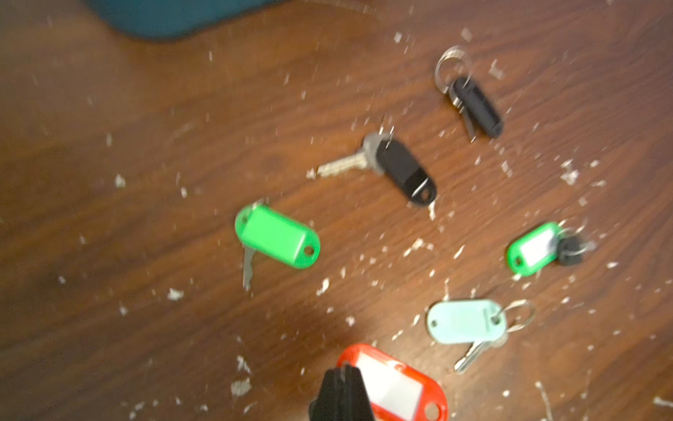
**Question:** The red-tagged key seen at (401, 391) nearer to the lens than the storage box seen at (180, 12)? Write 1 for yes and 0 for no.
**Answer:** 1

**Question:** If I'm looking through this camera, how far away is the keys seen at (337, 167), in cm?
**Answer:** Around 16.3 centimetres

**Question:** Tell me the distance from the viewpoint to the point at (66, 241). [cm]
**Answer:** Around 12.6 centimetres

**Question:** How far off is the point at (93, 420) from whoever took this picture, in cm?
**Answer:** Around 10.8 centimetres

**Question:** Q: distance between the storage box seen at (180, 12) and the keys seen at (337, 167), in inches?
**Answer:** Around 5.1 inches

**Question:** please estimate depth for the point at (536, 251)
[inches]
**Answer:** Around 6.7 inches

